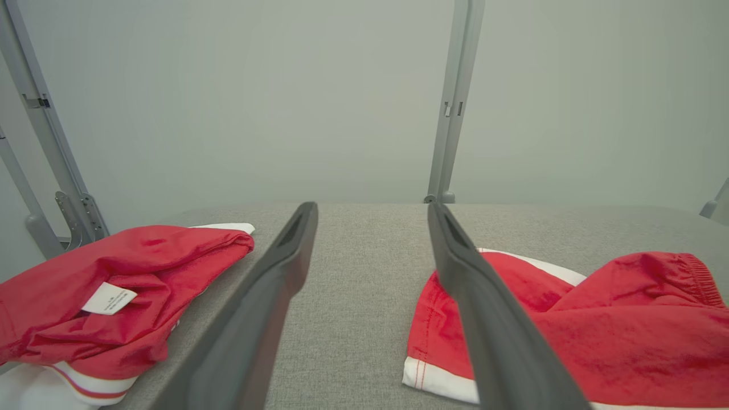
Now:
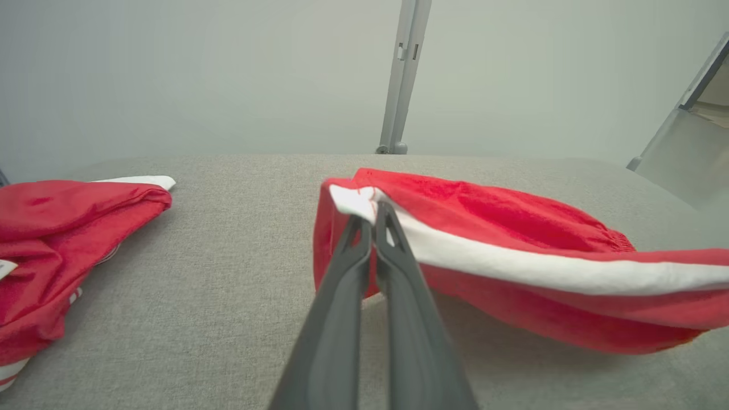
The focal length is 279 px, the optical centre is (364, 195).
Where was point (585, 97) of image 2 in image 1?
[642, 141]
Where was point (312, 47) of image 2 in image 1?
[366, 110]
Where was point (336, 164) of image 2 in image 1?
[390, 213]
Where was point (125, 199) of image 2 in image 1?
[220, 242]
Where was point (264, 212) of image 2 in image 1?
[329, 257]
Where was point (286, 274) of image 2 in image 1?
[351, 315]
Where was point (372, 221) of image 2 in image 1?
moved
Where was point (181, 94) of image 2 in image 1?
[253, 153]
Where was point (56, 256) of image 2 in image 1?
[166, 288]
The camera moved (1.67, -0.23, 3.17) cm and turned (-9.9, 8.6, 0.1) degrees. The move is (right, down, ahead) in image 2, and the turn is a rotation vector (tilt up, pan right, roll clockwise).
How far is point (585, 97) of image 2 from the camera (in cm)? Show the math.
In image 1: (642, 141)
Lens distortion: too large to triangulate
Depth ≈ 82.7 cm
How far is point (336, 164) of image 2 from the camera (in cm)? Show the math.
In image 1: (390, 213)
Lens distortion: small
With the camera's turn undone = (390, 213) rotated by (9.9, -8.6, -0.1) degrees = (348, 165)
Disparity in x = 348 - 336 = 12 px
Pixels from centre = 348 - 364 = -16 px
Depth = (focal length * move right - pixels from centre * move ahead) / disparity = (279 * 1.67 - (-16) * 3.17) / 12 = (465.93 - (-50.72)) / 12 = 516.65 / 12 = 43.1 cm
